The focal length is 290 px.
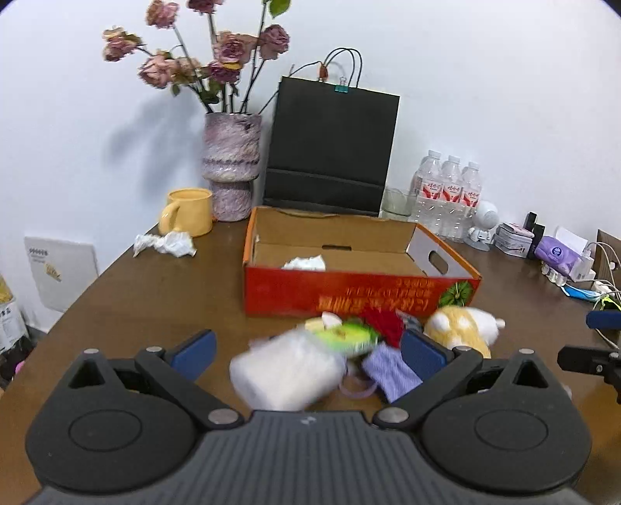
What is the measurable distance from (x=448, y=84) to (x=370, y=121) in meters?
0.30

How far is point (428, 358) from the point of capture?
0.354ft

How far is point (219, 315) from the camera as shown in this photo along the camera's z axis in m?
0.34

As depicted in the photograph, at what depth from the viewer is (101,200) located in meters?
0.70

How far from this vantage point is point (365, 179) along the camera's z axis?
0.59 m

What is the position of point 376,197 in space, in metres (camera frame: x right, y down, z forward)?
(0.146, -0.137, 0.610)

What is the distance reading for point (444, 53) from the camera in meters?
0.55

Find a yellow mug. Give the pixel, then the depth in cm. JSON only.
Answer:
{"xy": [190, 212], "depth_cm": 51.2}

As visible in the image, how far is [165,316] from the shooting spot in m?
0.32

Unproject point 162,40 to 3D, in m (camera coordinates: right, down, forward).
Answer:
(-0.377, -0.567, 0.514)

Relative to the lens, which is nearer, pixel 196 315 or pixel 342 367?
pixel 342 367

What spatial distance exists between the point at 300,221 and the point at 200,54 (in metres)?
0.50

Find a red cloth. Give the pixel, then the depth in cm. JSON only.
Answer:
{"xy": [384, 323], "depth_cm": 29.5}

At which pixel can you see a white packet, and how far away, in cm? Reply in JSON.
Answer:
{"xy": [287, 373], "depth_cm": 22.7}

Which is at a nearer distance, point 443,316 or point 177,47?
point 443,316

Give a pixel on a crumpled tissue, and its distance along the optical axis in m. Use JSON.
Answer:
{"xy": [165, 245], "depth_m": 0.453}

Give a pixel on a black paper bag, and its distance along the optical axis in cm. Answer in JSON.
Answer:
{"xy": [330, 148], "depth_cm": 56.6}

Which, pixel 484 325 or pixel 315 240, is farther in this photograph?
pixel 315 240

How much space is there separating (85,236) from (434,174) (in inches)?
41.69

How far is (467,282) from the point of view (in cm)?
36.4

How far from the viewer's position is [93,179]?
0.67 meters

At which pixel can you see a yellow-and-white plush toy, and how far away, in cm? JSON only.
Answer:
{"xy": [462, 330], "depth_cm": 28.0}

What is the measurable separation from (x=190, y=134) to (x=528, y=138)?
38.29 inches
